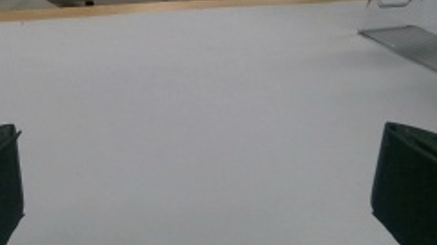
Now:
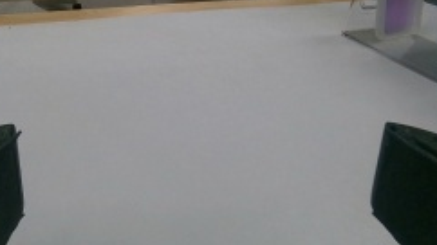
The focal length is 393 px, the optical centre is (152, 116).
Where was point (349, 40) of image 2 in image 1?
[366, 39]
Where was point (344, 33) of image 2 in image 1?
[360, 32]
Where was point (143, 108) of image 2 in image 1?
[154, 106]
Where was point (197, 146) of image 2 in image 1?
[208, 145]
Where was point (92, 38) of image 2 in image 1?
[104, 35]
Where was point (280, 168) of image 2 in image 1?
[293, 168]
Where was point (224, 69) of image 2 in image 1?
[237, 67]
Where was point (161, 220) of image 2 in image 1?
[171, 218]
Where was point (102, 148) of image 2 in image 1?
[112, 145]
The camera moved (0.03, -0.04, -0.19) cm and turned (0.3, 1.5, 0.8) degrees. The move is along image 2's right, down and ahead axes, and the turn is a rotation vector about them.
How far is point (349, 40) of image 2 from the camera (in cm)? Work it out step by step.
Same point in image 1: (366, 39)
Lens distortion: small
Without the rotation = (366, 39) rotated by (-0.3, -1.5, -0.8) degrees = (352, 39)
Shift in x = 352 - 349 = 3 px, too small to triangulate
Estimated depth: about 43.9 cm
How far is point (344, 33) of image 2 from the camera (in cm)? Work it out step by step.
Same point in image 1: (360, 32)
Lens distortion: small
Without the rotation = (360, 32) rotated by (-0.3, -1.5, -0.8) degrees = (346, 32)
Shift in x = 346 - 344 = 2 px, too small to triangulate
Estimated depth: about 44.9 cm
